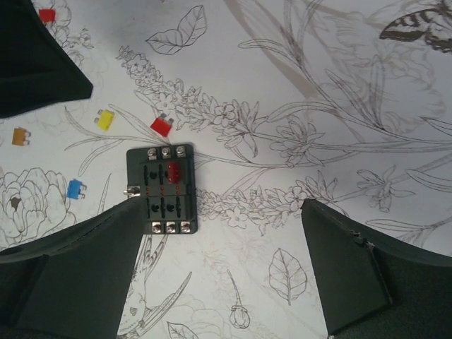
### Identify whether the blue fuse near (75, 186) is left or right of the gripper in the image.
left

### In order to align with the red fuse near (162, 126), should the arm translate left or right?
left

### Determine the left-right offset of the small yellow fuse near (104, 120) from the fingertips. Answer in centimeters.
left: 12.5 centimeters

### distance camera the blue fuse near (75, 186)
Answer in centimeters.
29.5 centimeters

